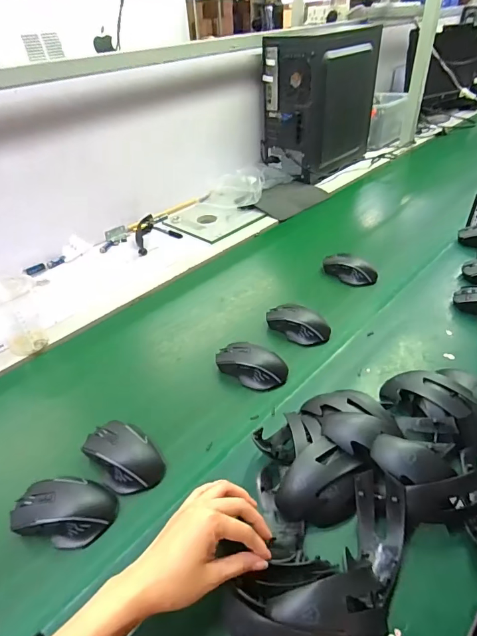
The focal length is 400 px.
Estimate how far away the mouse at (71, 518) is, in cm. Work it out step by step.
Endpoints: (10, 512), (118, 511)
Physical size ≈ 12.7 cm
Apparent size = sqrt((118 - 10)^2 + (512 - 511)^2) = 108 px
Distance from the camera = focal length * physical size / apparent size = 400 * 12.7 / 108 = 47.0 cm
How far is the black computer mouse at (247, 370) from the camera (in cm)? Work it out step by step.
Endpoints: (218, 351), (286, 382)
Physical size ≈ 11.9 cm
Apparent size = sqrt((286 - 218)^2 + (382 - 351)^2) = 75 px
Distance from the camera = focal length * physical size / apparent size = 400 * 11.9 / 75 = 63.5 cm
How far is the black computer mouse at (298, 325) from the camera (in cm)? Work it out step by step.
Endpoints: (269, 310), (329, 339)
Physical size ≈ 12.0 cm
Apparent size = sqrt((329 - 269)^2 + (339 - 310)^2) = 67 px
Distance from the camera = focal length * physical size / apparent size = 400 * 12.0 / 67 = 71.6 cm
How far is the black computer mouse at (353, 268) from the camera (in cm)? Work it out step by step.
Endpoints: (325, 257), (375, 283)
Physical size ≈ 11.9 cm
Apparent size = sqrt((375 - 325)^2 + (283 - 257)^2) = 56 px
Distance from the camera = focal length * physical size / apparent size = 400 * 11.9 / 56 = 85.0 cm
